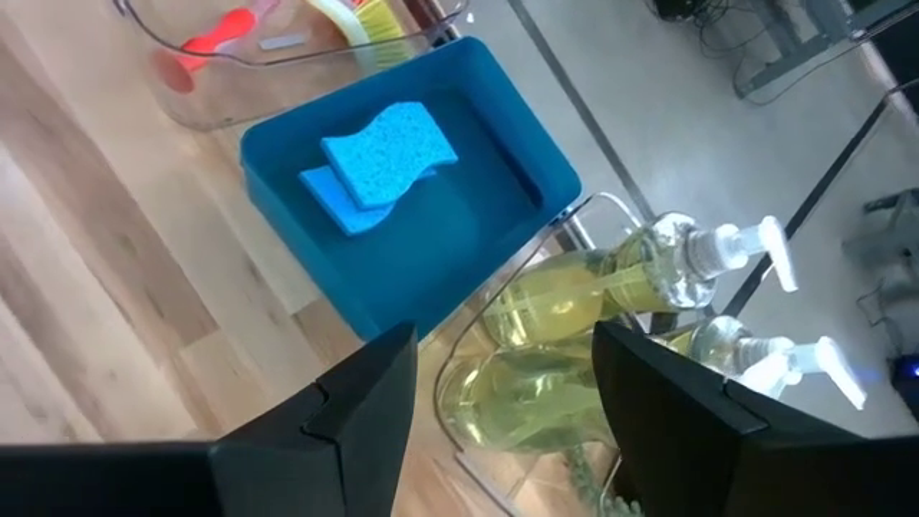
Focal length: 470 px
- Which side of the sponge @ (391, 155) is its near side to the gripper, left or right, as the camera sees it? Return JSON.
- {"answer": "right"}
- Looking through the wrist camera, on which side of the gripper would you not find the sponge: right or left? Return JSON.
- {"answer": "right"}
